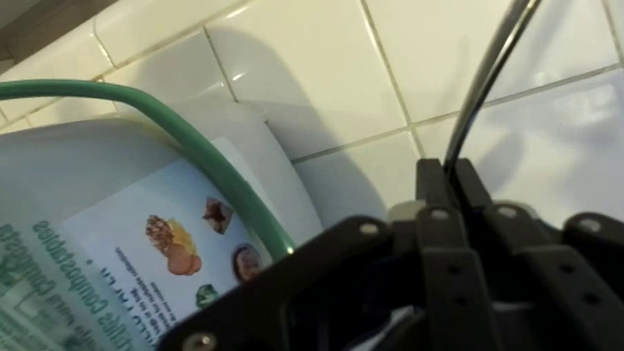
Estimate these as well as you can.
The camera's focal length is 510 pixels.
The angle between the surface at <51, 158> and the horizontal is 74 deg.
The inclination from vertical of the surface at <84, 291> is 16 deg.
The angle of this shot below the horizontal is 51 deg.
